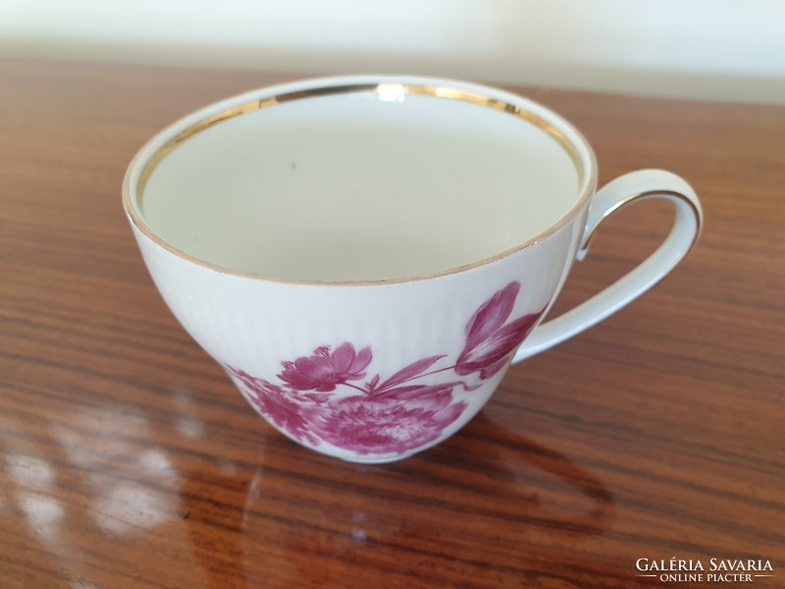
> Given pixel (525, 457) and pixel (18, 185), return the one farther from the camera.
pixel (18, 185)
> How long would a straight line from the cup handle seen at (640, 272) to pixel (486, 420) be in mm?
43 mm
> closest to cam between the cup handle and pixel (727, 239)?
the cup handle
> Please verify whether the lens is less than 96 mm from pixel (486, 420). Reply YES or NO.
NO
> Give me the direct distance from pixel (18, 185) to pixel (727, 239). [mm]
192 mm
